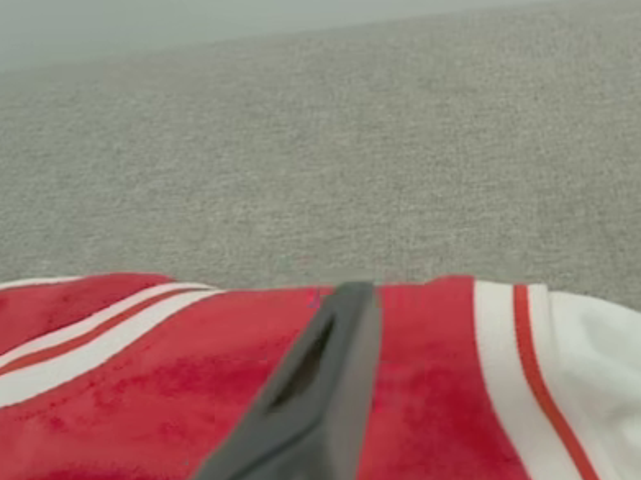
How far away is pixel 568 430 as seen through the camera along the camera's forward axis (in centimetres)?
17.0

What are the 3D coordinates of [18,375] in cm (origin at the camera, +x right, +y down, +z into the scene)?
(-7.7, 3.6, 23.5)

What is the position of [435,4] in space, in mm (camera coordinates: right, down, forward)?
(82, -171, 578)

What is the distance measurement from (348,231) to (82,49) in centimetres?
42.7

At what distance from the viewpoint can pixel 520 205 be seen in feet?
0.877

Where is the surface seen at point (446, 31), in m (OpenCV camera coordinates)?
(0.062, -0.104, 0.397)

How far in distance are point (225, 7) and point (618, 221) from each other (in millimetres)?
422

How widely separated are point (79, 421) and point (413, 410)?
8.8 cm

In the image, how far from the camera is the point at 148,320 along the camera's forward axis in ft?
0.729

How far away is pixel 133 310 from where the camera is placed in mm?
228

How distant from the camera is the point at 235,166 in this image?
328 mm

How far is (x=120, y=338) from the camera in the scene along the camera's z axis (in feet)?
0.733

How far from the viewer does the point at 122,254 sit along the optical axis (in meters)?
0.300

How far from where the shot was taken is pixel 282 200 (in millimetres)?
302

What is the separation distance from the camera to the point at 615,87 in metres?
0.312
